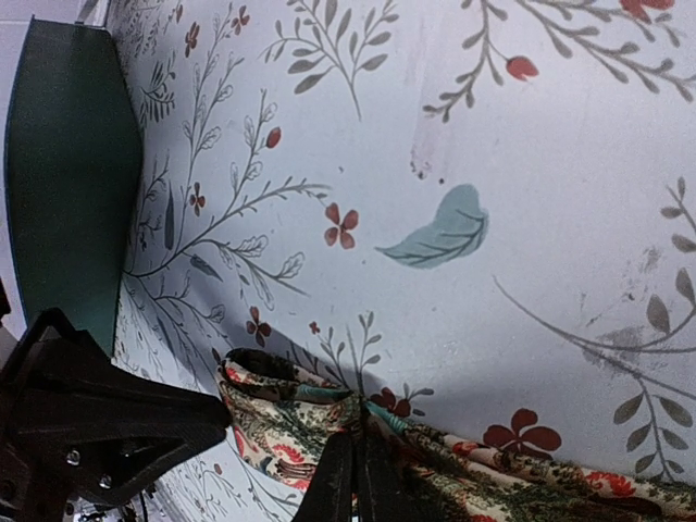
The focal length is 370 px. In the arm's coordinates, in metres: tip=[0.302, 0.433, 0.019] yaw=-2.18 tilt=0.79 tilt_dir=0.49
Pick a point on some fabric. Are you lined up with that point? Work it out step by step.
Fabric: pixel (286, 410)
Going straight down, the gripper lands at: (369, 438)
Error right in the image ≈ -0.015 m
Error up in the image ≈ 0.011 m
Image right, in the arm's axes = (cos(yaw), sin(yaw)) = (cos(-2.18), sin(-2.18)) = (-0.572, -0.820)
Image up, in the arm's axes = (-sin(yaw), cos(yaw)) = (0.820, -0.572)
Move = error right * image right + error up * image up = -0.015 * (-0.572, -0.820) + 0.011 * (0.820, -0.572) = (0.018, 0.006) m
Target = tip + move = (0.302, 0.433) + (0.018, 0.006) = (0.320, 0.439) m
Length of the move = sqrt(0.018^2 + 0.006^2) = 0.019 m
Lined up (within 0.02 m)? 0.019 < 0.02, so yes
